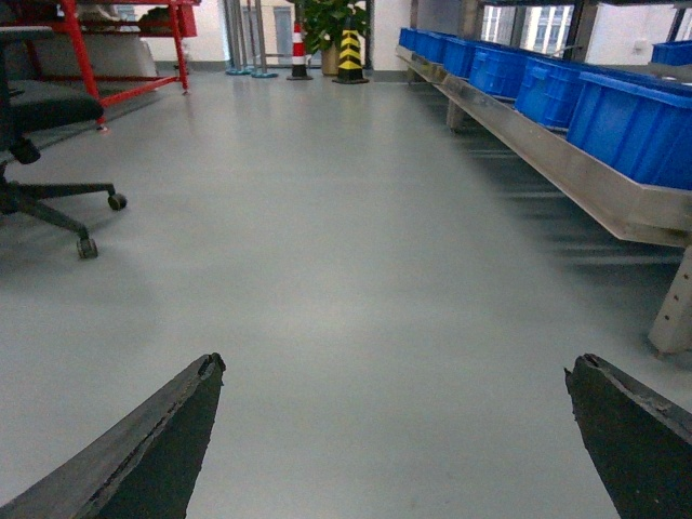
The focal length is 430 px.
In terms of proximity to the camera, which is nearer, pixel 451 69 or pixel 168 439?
pixel 168 439

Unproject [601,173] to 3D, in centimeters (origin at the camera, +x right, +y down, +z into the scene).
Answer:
(51.0, -19.7, 88.5)

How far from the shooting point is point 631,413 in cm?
7.8

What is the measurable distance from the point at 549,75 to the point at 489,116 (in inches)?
12.36

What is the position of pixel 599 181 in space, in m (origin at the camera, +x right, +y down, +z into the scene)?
(0.510, -0.183, 0.893)

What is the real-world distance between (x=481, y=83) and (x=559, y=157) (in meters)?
0.769

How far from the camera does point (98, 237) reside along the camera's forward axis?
1.424m

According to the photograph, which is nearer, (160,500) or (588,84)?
(160,500)

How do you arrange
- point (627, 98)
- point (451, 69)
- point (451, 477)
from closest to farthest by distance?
1. point (451, 477)
2. point (627, 98)
3. point (451, 69)

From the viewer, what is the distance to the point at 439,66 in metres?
2.312

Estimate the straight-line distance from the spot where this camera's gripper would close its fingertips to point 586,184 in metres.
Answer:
0.995

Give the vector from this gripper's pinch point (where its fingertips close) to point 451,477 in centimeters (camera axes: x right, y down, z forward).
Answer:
(14.8, 31.2, 59.2)

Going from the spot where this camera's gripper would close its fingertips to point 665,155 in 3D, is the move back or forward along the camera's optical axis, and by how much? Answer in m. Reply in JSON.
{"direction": "forward", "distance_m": 0.692}

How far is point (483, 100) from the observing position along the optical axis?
5.245 feet

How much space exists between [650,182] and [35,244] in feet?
5.532

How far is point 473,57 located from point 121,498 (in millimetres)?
2187

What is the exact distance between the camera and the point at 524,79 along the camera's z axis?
1.382 meters

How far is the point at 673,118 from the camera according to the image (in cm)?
76.2

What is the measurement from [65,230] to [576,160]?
5.156 ft

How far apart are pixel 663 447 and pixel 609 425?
13 millimetres

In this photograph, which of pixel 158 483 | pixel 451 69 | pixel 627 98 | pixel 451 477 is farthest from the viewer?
pixel 451 69

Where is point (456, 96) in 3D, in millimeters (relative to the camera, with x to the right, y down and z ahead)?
(466, -780, 1948)

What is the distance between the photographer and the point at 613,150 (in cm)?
89.4

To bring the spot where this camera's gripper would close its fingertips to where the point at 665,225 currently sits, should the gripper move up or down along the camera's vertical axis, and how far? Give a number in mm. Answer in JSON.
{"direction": "up", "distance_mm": 106}

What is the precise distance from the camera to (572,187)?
0.990 metres

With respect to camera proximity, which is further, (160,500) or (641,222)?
(641,222)

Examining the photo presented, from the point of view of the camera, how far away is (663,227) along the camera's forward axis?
0.813 meters
